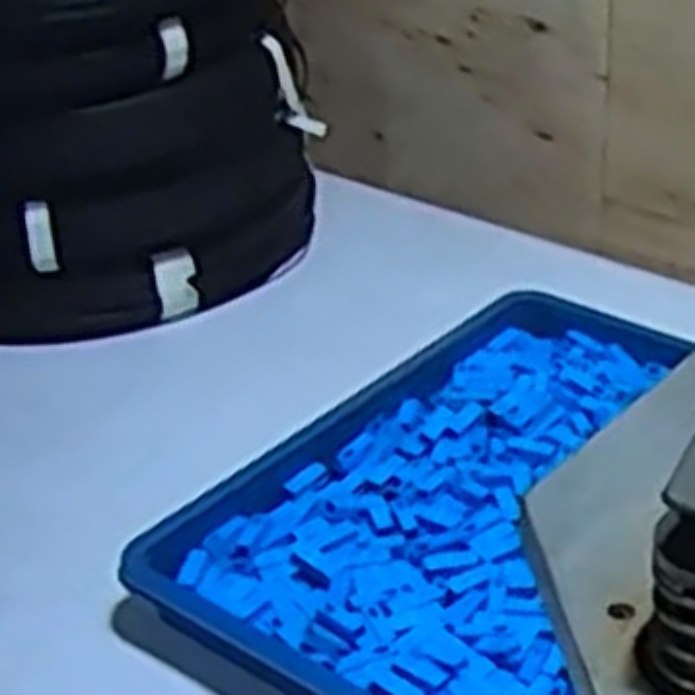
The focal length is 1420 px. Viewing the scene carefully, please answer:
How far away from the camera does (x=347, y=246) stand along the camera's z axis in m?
0.954

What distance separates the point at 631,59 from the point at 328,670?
1.803 feet

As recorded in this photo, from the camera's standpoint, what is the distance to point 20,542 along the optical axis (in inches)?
28.28

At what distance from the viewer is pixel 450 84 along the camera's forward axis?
3.636ft

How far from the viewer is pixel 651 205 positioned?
101.0 cm

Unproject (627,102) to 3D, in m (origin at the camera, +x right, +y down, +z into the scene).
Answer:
(0.197, -0.172, 0.994)

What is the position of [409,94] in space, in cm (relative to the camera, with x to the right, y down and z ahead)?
(5.1, -20.3, 114.9)

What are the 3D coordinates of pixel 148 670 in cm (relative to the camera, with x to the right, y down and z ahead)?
(-8.7, 14.1, 62.4)

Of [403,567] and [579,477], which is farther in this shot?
[403,567]

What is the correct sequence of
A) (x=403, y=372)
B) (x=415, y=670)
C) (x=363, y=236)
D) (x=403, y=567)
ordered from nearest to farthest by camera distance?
(x=415, y=670)
(x=403, y=567)
(x=403, y=372)
(x=363, y=236)

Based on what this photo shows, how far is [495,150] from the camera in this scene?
3.647 ft

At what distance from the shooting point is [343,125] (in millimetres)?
1173

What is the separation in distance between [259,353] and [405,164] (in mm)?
387

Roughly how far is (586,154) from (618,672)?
0.768 meters

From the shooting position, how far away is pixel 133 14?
2.522 feet

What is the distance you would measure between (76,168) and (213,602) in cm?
31.3

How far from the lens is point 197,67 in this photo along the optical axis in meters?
0.822

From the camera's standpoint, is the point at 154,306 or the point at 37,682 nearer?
the point at 37,682

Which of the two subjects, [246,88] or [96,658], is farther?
[246,88]

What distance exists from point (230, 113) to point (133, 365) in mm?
161

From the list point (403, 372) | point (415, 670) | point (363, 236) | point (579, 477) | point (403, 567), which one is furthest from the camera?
point (363, 236)

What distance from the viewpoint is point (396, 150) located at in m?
1.183

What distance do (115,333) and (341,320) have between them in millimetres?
138
